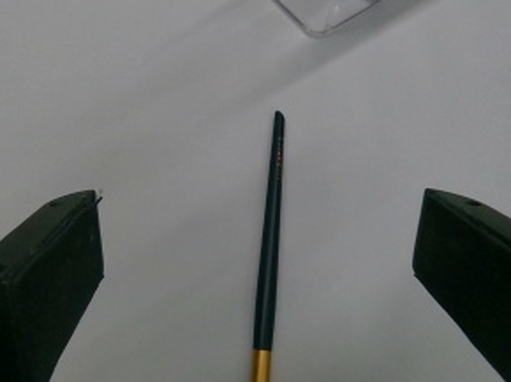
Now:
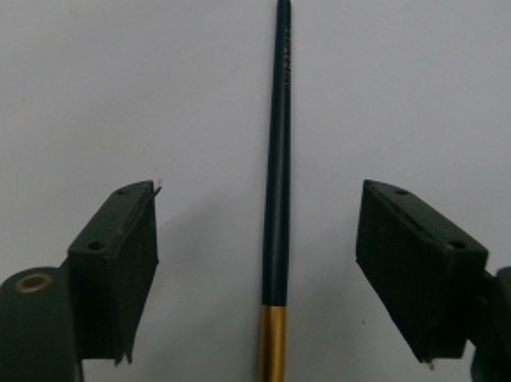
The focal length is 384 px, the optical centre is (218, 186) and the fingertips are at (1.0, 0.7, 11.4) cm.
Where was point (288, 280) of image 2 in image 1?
[275, 324]
